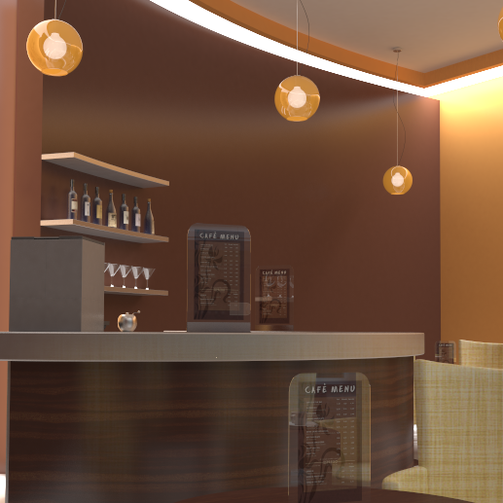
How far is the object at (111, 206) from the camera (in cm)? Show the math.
Edge pixels: (110, 189), (112, 227)
Real span: about 28.4 cm
Span in pixels = sqrt((112 - 110)^2 + (227 - 189)^2) = 38 px
Focal length: about 860 px
Distance from the camera = focal length * real span / span in pixels = 860 * 28.4 / 38 = 642.7 cm
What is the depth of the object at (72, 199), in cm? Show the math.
Edge pixels: (72, 179), (72, 219)
Real span: about 27.3 cm
Span in pixels = 219 - 179 = 40 px
Distance from the camera = focal length * real span / span in pixels = 860 * 27.3 / 40 = 587.0 cm
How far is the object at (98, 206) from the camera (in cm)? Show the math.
Edge pixels: (97, 187), (98, 225)
Real span: about 27.3 cm
Span in pixels = sqrt((98 - 97)^2 + (225 - 187)^2) = 38 px
Distance from the camera = focal length * real span / span in pixels = 860 * 27.3 / 38 = 617.8 cm
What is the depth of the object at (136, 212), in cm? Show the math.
Edge pixels: (136, 197), (136, 232)
Real span: about 26.7 cm
Span in pixels = 232 - 197 = 35 px
Distance from the camera = focal length * real span / span in pixels = 860 * 26.7 / 35 = 656.1 cm
